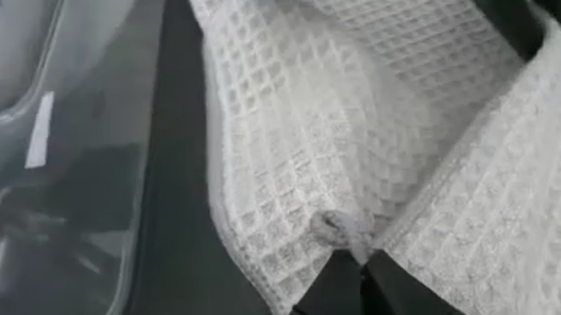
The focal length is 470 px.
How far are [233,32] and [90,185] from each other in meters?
0.103

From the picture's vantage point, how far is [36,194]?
0.690 feet

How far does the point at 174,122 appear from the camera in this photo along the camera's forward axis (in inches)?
8.74

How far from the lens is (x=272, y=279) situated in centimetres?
10.8

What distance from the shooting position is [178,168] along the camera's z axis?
207mm

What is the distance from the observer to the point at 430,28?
215 mm

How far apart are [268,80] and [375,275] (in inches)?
2.88

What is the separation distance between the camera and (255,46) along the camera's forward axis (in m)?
0.147

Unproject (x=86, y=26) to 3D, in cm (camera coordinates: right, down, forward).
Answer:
(-10.4, -7.0, 26.7)

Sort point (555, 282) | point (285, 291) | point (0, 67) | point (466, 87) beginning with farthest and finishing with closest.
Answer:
point (0, 67) > point (466, 87) > point (555, 282) > point (285, 291)

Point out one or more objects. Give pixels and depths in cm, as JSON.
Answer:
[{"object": "white towel", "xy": [330, 230], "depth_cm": 11.0}]

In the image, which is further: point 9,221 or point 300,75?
point 9,221

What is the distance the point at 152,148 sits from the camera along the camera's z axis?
0.215 meters

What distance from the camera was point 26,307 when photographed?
0.182 meters

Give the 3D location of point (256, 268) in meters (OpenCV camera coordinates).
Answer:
(-0.006, 0.026, 0.111)

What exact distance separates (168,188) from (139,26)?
105 mm

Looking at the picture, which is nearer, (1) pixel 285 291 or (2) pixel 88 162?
(1) pixel 285 291
